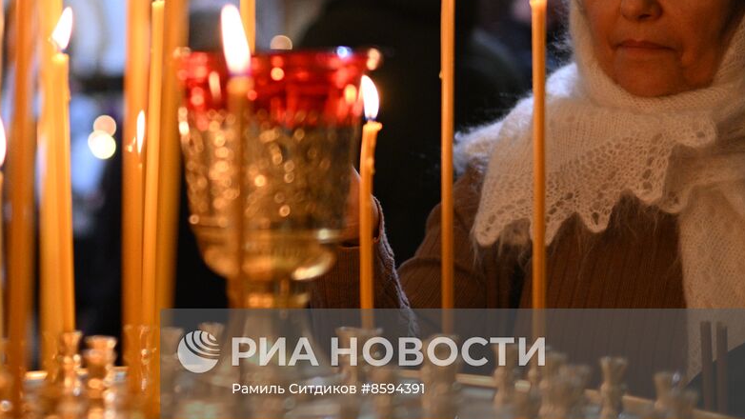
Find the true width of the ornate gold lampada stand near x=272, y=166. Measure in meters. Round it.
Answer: 0.09 m
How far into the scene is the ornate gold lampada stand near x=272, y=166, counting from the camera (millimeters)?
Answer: 1129 mm
